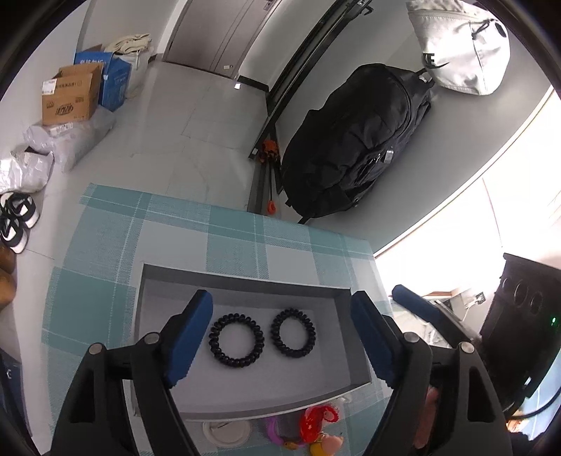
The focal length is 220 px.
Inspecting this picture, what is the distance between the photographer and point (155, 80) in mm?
1119

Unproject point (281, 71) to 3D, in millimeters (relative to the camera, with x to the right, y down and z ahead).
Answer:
(17, -1756, 1760)

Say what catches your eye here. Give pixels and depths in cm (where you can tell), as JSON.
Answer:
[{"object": "black backpack", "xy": [351, 140], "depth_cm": 39.0}, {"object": "purple ring", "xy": [272, 430]}, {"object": "grey box", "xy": [245, 281], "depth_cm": 15.3}, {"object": "red ornament", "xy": [316, 421], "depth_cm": 14.8}, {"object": "white disc", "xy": [226, 431]}, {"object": "teal checked cloth", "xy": [231, 232], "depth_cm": 24.5}]

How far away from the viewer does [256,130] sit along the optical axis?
130.8 cm

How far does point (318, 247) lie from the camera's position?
0.304 m

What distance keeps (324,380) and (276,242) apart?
0.174 meters

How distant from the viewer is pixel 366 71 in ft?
1.195

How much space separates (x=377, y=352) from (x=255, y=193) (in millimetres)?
904

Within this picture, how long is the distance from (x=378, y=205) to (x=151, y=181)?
2.560 feet

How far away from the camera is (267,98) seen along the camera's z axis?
181.0 centimetres

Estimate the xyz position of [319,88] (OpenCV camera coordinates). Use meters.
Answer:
(0.190, -0.719, 0.836)

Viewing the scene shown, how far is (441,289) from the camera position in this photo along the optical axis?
1.194 m

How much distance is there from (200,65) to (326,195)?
2202 millimetres

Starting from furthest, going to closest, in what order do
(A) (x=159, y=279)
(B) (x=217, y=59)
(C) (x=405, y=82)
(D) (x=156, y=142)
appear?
(B) (x=217, y=59) > (D) (x=156, y=142) > (C) (x=405, y=82) > (A) (x=159, y=279)

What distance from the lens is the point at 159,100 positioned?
1004 millimetres

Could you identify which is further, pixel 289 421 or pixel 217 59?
pixel 217 59

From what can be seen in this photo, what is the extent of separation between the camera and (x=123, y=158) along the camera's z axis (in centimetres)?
67.9

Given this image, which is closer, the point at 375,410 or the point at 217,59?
the point at 375,410
